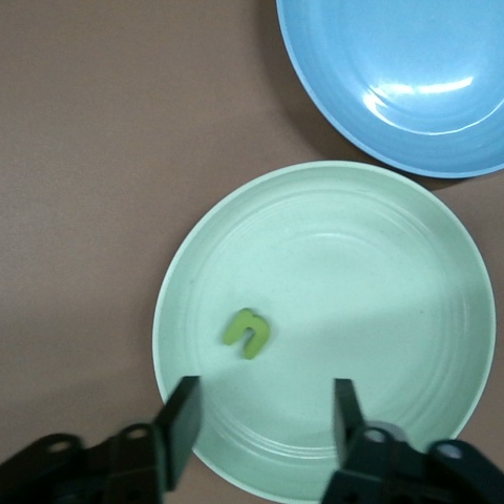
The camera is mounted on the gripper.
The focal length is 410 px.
Compared with the fingertips, the blue plate near x=446, y=88 sits off to the side by 105 mm to the right.
Aiming the tool tip at the green plate near x=364, y=275 without moving forward requires 54 mm to the right and 43 mm up.
In the end effector frame, the vertical misalignment between the approach axis and the blue plate near x=446, y=88 is 157 mm up.
